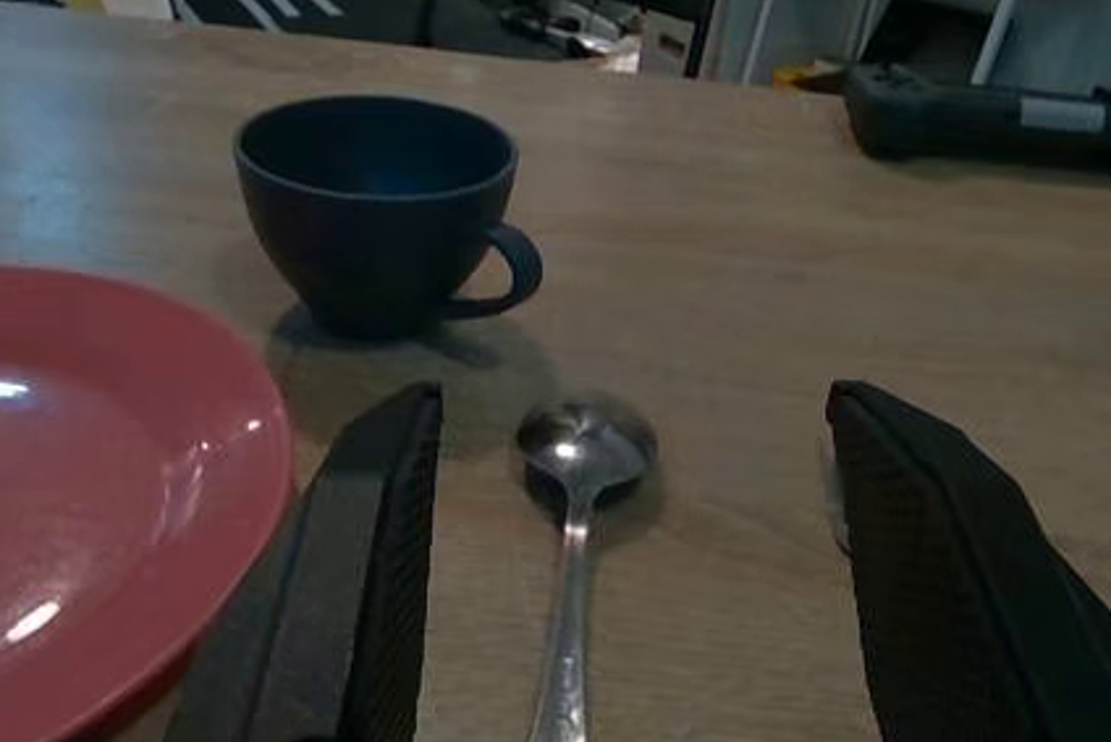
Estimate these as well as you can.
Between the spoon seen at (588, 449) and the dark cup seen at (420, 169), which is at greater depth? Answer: the dark cup
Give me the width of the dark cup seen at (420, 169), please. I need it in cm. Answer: about 8.2cm
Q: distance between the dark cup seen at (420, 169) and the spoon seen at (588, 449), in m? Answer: about 0.137m
